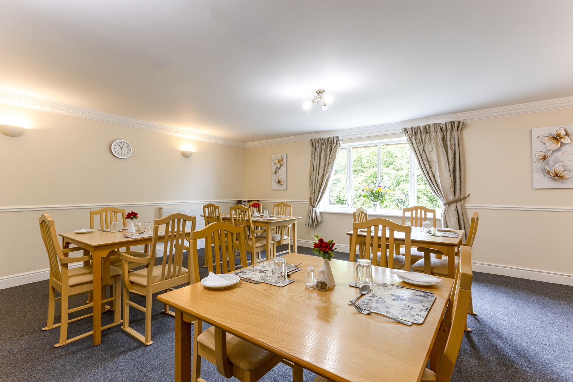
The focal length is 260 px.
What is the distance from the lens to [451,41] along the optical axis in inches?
83.7

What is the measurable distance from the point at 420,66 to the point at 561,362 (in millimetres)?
2620

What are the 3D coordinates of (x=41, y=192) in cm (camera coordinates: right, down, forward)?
(-329, 2, 347)

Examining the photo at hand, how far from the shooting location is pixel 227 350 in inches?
45.6

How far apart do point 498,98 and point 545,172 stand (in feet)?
3.95

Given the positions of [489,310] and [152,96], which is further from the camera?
[152,96]

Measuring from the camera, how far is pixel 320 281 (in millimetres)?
1255

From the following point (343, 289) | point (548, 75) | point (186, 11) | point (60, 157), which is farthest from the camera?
point (60, 157)

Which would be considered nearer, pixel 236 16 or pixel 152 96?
pixel 236 16

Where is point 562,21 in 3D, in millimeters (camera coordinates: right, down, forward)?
(1993, -1227, 1868)

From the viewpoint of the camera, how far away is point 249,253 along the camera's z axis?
4.96 meters

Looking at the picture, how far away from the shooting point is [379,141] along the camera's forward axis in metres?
4.86

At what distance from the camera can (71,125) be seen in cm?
372

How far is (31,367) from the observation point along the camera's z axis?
1.77m

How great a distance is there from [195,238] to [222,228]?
25 centimetres

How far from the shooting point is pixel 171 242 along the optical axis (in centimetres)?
215

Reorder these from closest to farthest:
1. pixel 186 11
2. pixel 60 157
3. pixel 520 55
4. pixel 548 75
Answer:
1. pixel 186 11
2. pixel 520 55
3. pixel 548 75
4. pixel 60 157

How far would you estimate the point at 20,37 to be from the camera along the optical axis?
6.70 ft

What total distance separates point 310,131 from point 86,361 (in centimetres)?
467

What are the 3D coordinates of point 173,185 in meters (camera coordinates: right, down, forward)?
(-2.19, -0.11, 5.02)

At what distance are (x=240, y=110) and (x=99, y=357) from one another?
3.23 m

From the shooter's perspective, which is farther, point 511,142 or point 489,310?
point 511,142

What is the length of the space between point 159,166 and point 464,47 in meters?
4.71
